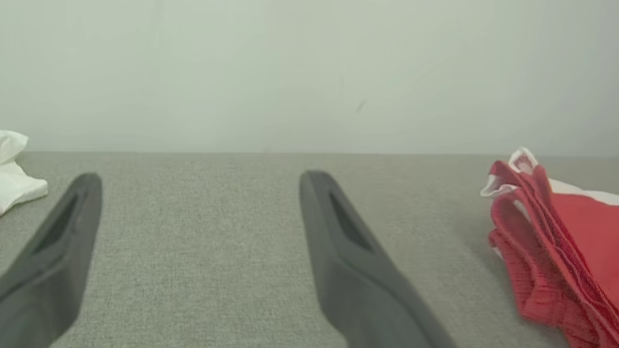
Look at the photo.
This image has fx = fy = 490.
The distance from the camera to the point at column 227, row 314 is 27 cm.
